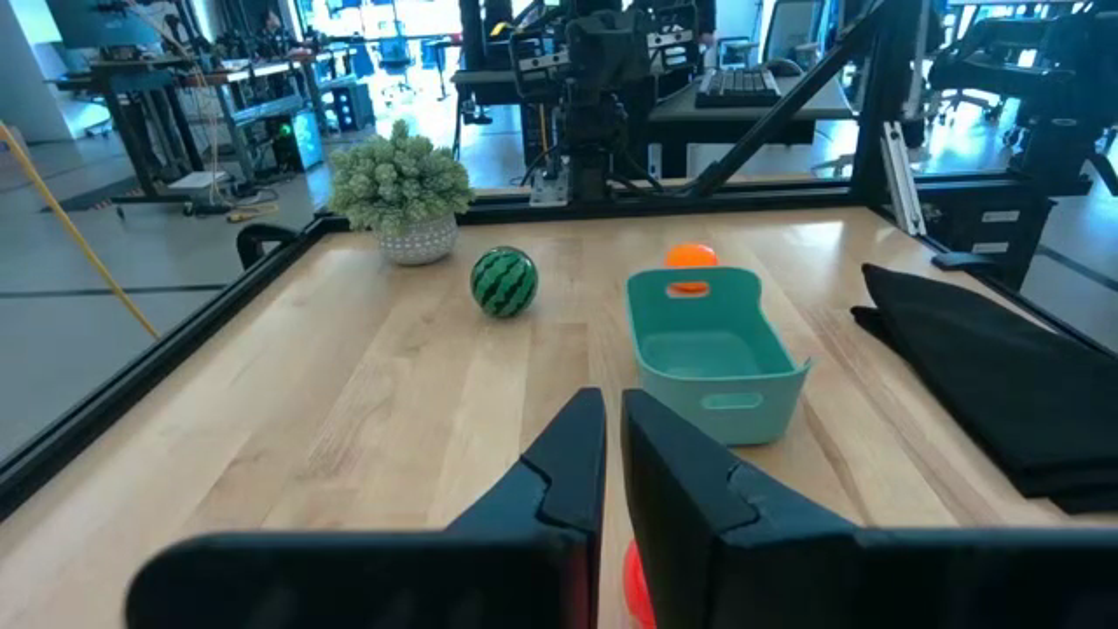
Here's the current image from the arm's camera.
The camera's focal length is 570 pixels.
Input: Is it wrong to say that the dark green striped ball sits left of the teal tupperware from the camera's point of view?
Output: no
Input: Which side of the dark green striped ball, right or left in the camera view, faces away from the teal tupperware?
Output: left
